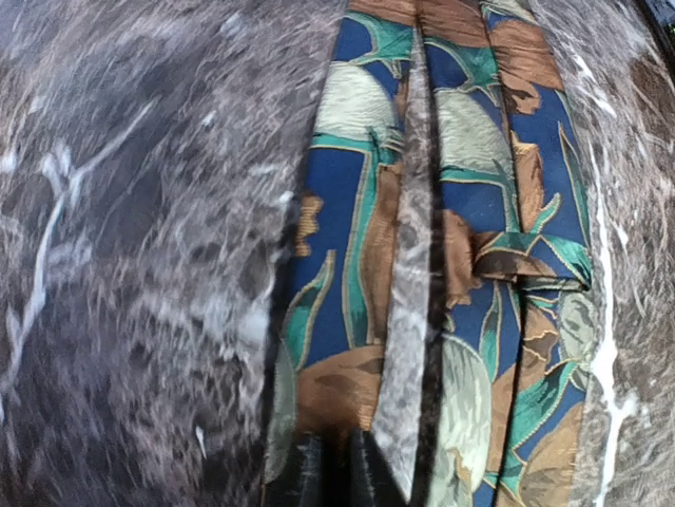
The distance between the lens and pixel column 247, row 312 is 4.2 in.
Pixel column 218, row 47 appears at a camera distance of 5.3 in.
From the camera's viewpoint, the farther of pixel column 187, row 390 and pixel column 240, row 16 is pixel column 240, row 16.
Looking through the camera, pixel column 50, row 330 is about 3.9 in away.
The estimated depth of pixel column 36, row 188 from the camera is 4.4 in.
